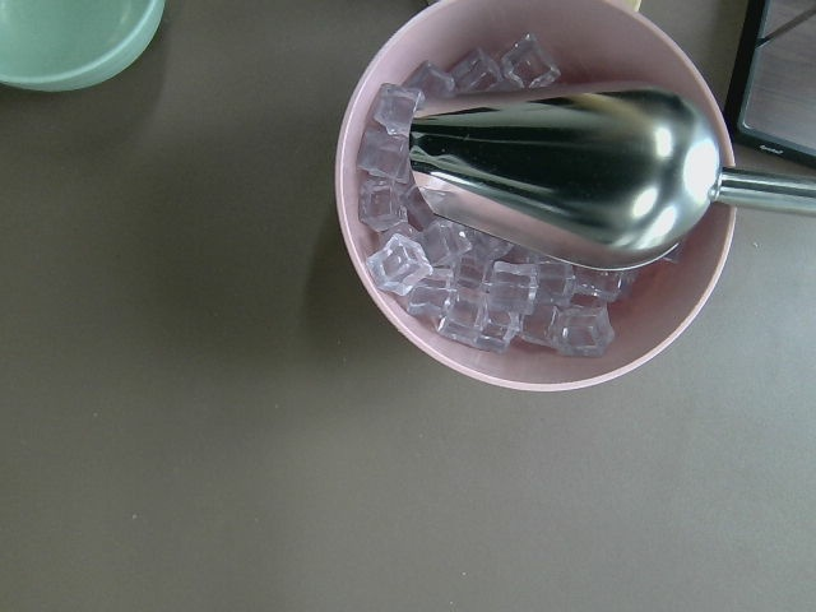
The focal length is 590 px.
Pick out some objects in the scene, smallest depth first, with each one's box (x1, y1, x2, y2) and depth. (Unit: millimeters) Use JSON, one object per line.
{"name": "metal ice scoop", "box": [411, 85, 816, 269], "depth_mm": 271}
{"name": "clear plastic ice cube", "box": [374, 83, 422, 136], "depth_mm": 295}
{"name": "clear plastic ice cube", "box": [366, 233, 433, 296], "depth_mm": 296}
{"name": "clear plastic ice cube", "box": [358, 127, 409, 182], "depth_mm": 305}
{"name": "clear plastic ice cube", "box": [358, 176, 407, 232], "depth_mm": 311}
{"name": "clear plastic ice cube", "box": [421, 218, 472, 266], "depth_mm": 312}
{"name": "pink bowl", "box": [335, 0, 736, 391], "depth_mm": 314}
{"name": "clear plastic ice cube", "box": [403, 61, 455, 98], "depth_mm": 315}
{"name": "clear plastic ice cube", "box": [551, 305, 615, 357], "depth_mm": 315}
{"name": "clear plastic ice cube", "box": [405, 268, 454, 320], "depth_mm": 320}
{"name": "clear plastic ice cube", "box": [453, 252, 492, 292], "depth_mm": 320}
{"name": "clear plastic ice cube", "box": [488, 261, 538, 314], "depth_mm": 321}
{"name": "clear plastic ice cube", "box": [574, 265, 631, 302], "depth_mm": 322}
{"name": "clear plastic ice cube", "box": [450, 48, 502, 93], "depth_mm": 322}
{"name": "clear plastic ice cube", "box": [537, 258, 576, 306], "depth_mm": 323}
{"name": "clear plastic ice cube", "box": [501, 33, 561, 88], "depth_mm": 324}
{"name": "clear plastic ice cube", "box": [519, 302, 558, 348], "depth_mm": 324}
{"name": "green bowl", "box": [0, 0, 164, 92], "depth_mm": 345}
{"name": "black framed tablet", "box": [724, 0, 816, 166], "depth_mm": 397}

